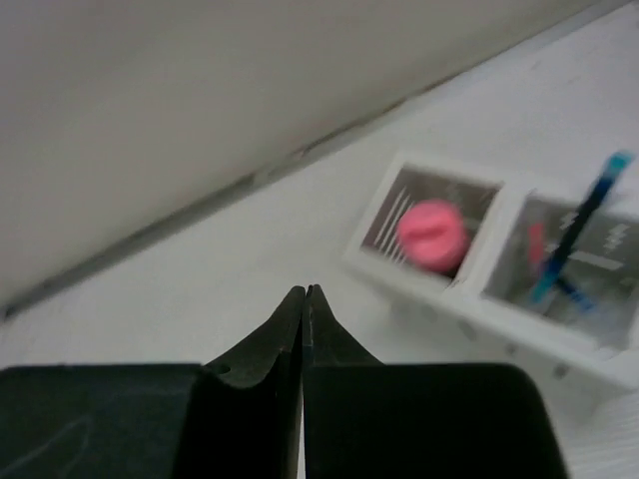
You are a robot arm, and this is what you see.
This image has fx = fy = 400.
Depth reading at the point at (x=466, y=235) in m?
About 0.253m
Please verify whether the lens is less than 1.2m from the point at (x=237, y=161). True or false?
True
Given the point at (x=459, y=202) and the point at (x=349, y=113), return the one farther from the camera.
The point at (x=349, y=113)
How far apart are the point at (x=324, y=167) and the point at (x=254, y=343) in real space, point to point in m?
About 0.446m
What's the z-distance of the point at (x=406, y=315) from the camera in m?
About 0.388m
